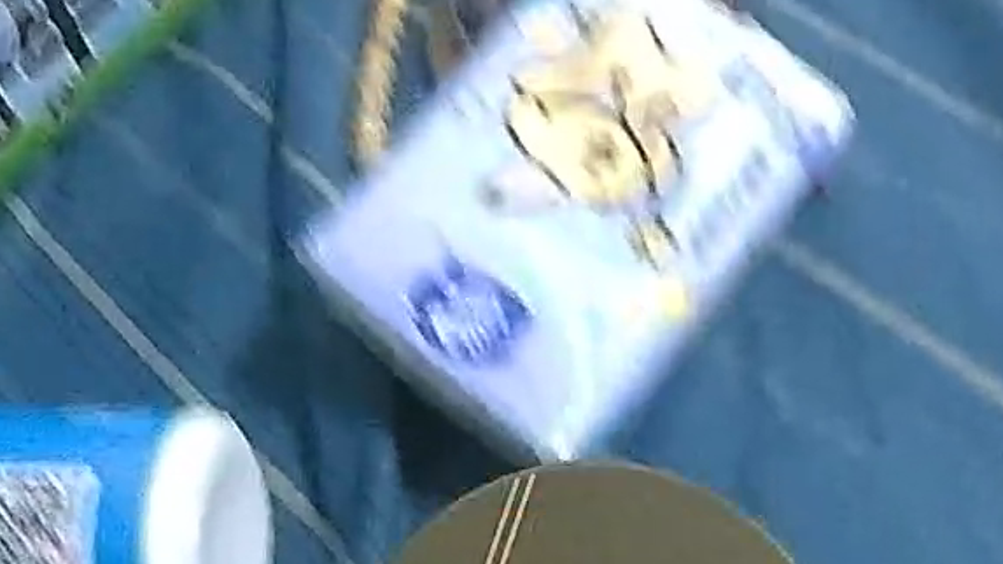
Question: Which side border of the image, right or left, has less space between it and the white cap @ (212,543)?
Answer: Left.

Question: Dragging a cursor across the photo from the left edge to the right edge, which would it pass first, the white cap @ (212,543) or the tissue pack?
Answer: The white cap.

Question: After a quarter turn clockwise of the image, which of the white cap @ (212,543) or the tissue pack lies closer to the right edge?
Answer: The tissue pack.

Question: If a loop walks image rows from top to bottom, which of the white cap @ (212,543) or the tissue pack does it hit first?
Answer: The tissue pack.

